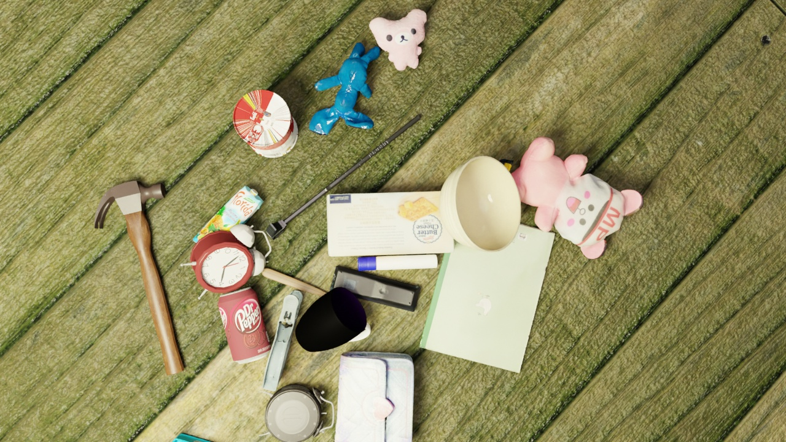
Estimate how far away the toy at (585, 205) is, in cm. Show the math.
Opposite edges: (520, 162), (619, 228)
Actual span ≈ 20.1 cm
Span in pixels = √((619 − 520)² + (228 − 162)²) = 119 px
Focal length ≈ 560 px
Depth = focal length × actual span / span in pixels = 560 × 20.1 / 119 = 94.6 cm
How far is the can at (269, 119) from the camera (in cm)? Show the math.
Opposite edges: (265, 89), (265, 157)
Actual span ≈ 10.9 cm
Span in pixels = 157 − 89 = 68 px
Depth = focal length × actual span / span in pixels = 560 × 10.9 / 68 = 89.8 cm
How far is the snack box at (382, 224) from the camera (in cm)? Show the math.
Opposite edges: (327, 244), (454, 240)
Actual span ≈ 21.2 cm
Span in pixels = √((454 − 327)² + (244 − 240)²) = 127 px
Depth = focal length × actual span / span in pixels = 560 × 21.2 / 127 = 93.5 cm
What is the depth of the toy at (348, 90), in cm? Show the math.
Opposite edges: (357, 42), (357, 127)
Actual span ≈ 14.3 cm
Span in pixels = 127 − 42 = 85 px
Depth = focal length × actual span / span in pixels = 560 × 14.3 / 85 = 94.2 cm
